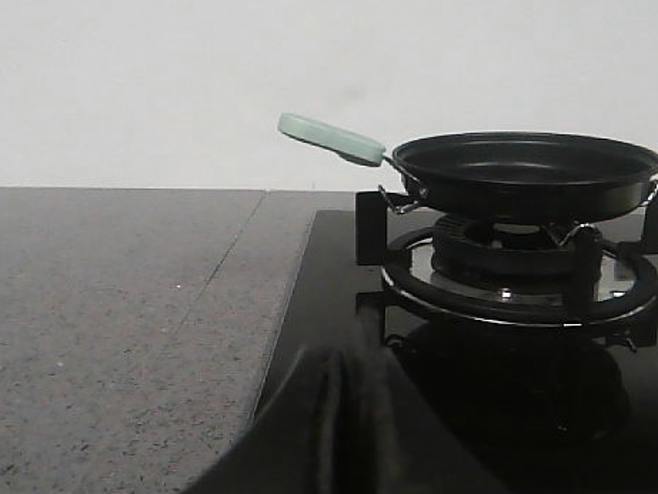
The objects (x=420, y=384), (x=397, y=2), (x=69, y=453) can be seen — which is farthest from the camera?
(x=397, y=2)

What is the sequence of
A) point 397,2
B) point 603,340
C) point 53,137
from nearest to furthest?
point 603,340, point 397,2, point 53,137

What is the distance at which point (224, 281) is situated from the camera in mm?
487

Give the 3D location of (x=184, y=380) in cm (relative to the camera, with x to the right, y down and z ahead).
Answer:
(-7.2, 6.6, 35.2)

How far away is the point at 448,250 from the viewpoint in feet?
1.464

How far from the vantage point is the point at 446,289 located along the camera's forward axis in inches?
16.93

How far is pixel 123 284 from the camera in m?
0.483

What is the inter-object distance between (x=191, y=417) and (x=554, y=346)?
0.625ft

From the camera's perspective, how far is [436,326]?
0.399 metres

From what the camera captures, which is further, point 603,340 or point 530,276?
point 530,276

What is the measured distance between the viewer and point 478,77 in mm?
697

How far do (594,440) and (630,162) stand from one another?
0.230 m

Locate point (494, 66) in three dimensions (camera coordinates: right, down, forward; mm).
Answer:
(165, -180, 692)

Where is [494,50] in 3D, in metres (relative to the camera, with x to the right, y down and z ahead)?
(0.164, -0.194, 0.687)

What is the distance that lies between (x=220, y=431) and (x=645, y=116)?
1.897 ft

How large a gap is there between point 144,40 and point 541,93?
401mm

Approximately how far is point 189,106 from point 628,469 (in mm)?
570

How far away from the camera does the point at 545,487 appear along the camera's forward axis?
262mm

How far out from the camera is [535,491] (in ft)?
0.851

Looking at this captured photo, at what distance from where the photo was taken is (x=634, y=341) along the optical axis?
1.231 feet

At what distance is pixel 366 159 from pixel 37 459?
22.5 centimetres

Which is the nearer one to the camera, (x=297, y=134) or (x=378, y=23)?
(x=297, y=134)

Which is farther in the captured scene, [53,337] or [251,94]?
[251,94]
